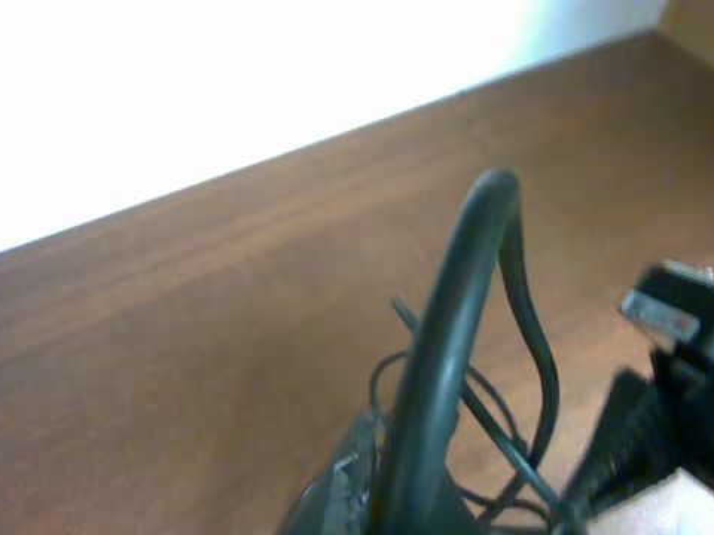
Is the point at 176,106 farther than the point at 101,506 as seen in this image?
Yes

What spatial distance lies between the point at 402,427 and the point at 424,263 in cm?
51.2

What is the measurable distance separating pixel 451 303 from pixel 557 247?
1.840 ft

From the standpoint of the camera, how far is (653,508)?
412mm

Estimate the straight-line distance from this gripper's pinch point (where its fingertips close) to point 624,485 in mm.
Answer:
181

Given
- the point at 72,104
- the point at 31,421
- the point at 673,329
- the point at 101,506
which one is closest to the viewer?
the point at 673,329

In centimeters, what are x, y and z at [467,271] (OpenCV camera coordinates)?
(1.7, 0.1, 7.1)

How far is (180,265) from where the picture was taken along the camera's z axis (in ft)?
1.910

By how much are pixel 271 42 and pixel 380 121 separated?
20.8 cm

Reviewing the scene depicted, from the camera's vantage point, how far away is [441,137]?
69.5 cm

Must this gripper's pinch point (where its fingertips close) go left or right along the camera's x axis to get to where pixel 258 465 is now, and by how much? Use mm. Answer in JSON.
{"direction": "left", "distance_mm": 97}

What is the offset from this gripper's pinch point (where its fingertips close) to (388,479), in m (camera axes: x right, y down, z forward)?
(-0.003, -0.006, -0.032)

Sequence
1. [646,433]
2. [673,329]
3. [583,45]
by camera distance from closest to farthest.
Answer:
[673,329] < [646,433] < [583,45]

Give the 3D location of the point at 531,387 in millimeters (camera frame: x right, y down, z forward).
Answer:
(179, 122, 479)

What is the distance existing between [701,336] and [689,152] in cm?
66.5

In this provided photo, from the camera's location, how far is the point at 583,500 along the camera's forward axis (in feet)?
0.678

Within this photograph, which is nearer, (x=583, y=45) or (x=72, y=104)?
(x=72, y=104)

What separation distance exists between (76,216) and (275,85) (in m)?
0.293

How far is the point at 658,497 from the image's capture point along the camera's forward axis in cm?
41.7

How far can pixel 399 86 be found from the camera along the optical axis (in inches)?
27.46

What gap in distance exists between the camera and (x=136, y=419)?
48.1 cm

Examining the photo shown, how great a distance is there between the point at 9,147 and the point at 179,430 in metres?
0.341

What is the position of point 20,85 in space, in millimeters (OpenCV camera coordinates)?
(-321, -175, 487)

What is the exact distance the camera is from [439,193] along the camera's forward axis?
2.081 feet

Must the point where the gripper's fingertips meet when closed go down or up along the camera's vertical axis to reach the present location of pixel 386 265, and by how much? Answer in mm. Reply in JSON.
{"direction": "up", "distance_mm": 37}

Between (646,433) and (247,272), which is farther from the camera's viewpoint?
(247,272)

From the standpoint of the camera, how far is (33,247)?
0.605 m
